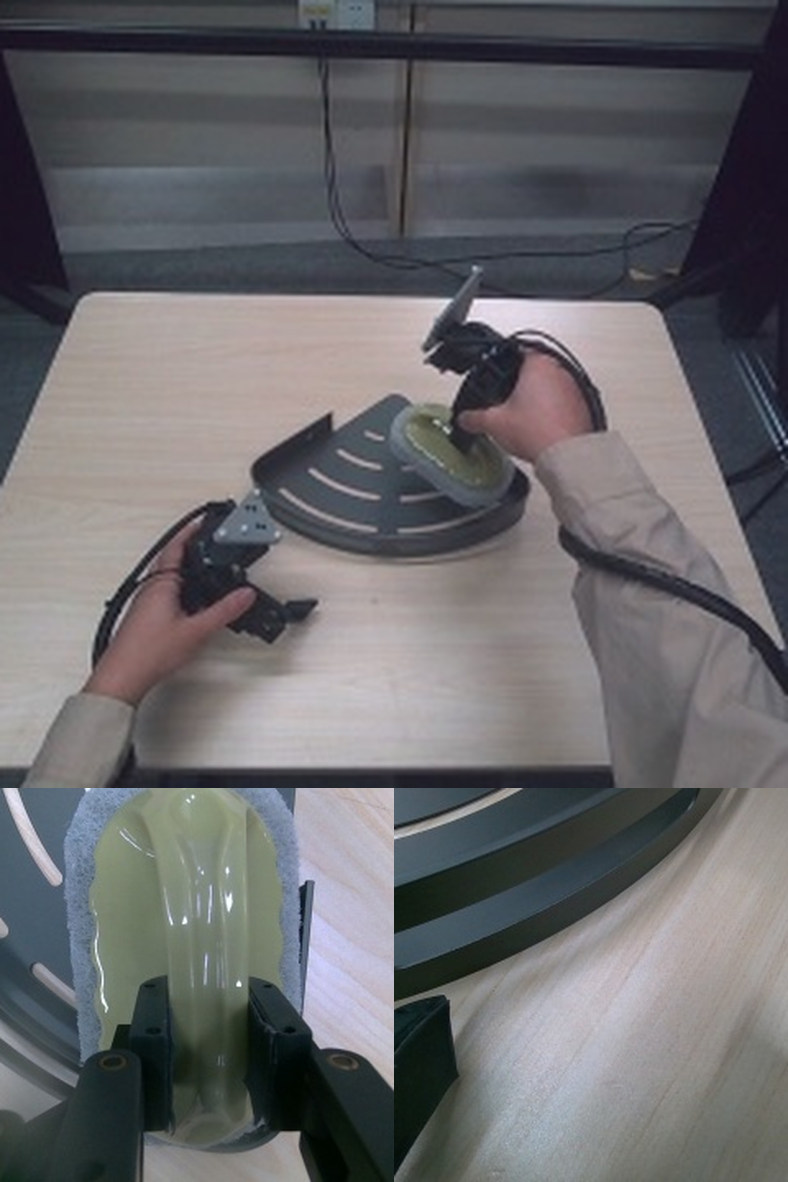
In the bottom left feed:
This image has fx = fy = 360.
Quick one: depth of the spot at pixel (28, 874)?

18.0cm

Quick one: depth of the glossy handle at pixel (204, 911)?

8.7cm

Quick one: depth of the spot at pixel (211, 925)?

8.7cm

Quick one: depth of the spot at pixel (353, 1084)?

6.7cm

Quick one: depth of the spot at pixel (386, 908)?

19.0cm

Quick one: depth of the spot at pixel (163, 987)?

9.5cm

